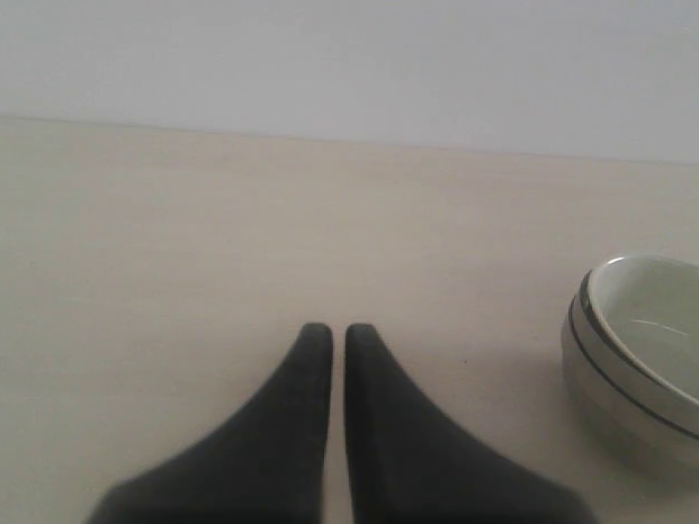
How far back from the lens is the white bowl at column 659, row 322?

14.6 inches

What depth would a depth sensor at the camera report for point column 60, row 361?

14.0 inches

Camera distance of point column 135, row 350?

14.5 inches

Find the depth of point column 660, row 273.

14.3 inches

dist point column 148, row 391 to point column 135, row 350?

1.5 inches

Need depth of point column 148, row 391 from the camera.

13.5 inches

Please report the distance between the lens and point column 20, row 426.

12.4 inches

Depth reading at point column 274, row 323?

15.8 inches

